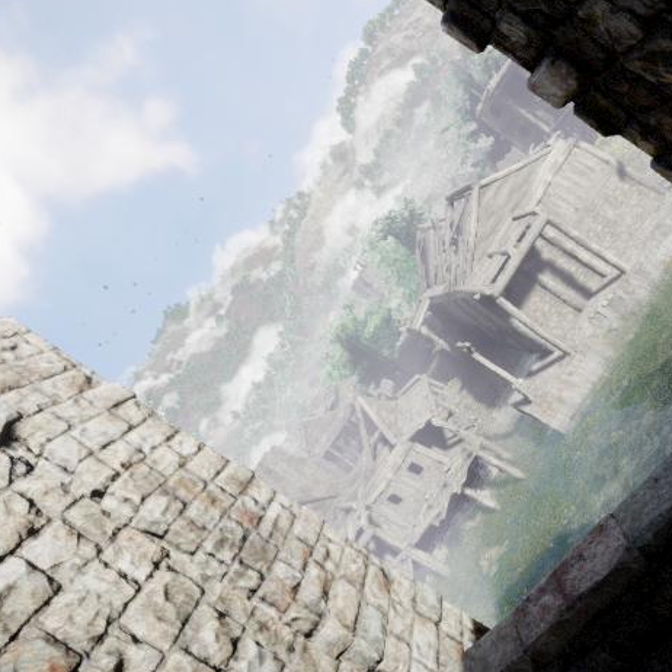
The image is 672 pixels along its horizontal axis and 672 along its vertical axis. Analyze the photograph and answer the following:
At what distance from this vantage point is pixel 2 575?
3.33m

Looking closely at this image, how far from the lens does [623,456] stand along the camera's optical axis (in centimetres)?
1659

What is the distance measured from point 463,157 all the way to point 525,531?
3818cm

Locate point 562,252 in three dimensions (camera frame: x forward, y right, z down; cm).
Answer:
(2465, 1195, -425)

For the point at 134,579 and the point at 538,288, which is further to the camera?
the point at 538,288

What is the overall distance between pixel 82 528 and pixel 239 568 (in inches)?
55.0

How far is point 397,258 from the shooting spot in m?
45.3

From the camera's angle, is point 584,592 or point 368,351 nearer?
point 584,592

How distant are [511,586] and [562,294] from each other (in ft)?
48.4

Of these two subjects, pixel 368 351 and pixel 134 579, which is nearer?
pixel 134 579

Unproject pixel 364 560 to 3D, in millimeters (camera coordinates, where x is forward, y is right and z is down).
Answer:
(5110, 331, 2613)

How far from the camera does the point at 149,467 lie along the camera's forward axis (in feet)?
15.1

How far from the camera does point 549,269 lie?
2464 centimetres

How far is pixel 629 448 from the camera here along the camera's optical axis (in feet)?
54.2

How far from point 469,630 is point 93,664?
392 cm

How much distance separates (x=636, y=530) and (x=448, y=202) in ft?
92.8

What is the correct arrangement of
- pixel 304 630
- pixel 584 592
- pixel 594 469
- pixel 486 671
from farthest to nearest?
pixel 594 469 > pixel 304 630 > pixel 486 671 > pixel 584 592

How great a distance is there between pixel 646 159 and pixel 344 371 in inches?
1155

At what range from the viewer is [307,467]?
46062 mm

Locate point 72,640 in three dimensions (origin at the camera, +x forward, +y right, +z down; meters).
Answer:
(3.18, -1.88, 2.19)

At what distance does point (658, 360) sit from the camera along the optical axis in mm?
18095

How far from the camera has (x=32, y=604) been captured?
3261mm

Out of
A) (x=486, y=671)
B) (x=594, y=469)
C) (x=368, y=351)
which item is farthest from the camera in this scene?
(x=368, y=351)
